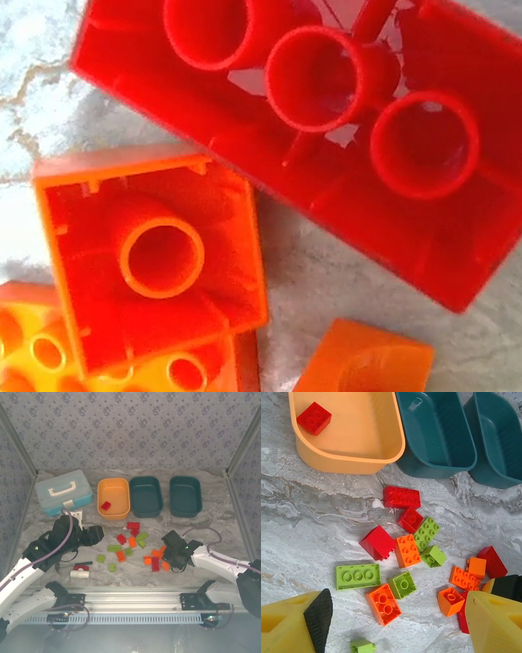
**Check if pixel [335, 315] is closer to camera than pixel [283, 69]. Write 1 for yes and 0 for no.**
0

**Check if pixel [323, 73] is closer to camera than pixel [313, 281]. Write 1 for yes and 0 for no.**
1

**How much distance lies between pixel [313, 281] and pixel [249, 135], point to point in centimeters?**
3

